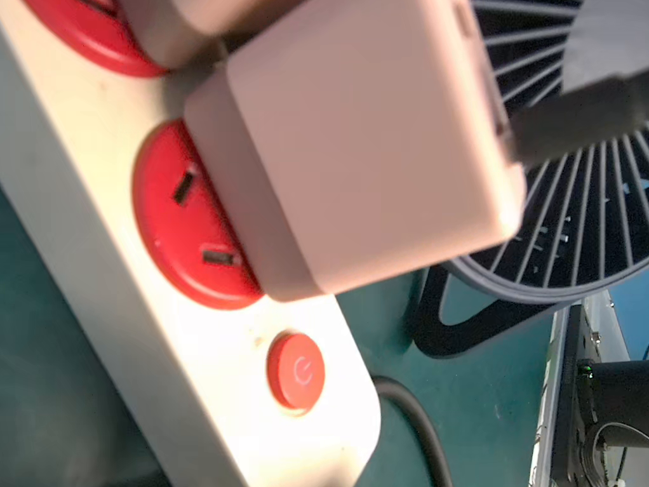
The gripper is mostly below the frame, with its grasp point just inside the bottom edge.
the white power strip at column 60, row 120 left/right from fingers: 3.7 cm left
the white power strip at column 60, row 120 range from camera: 6.8 cm
Cam view up-or-down from the gripper axis for the white power strip at column 60, row 120: up
